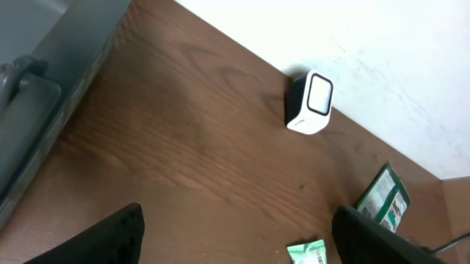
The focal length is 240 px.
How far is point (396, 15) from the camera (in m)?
0.431
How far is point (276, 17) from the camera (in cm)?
48.0
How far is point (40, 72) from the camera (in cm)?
17.1
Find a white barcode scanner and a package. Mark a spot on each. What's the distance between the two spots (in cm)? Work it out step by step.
White barcode scanner: pixel (309, 100), depth ≈ 50.9 cm
Package: pixel (384, 204), depth ≈ 63.6 cm
Difference across the image ≈ 35.7 cm
Depth difference = 63.6 - 50.9 = 12.7 cm
Straight-line distance = √(difference across the image² + depth difference²) = √(35.7² + 12.7²) = 37.9 cm
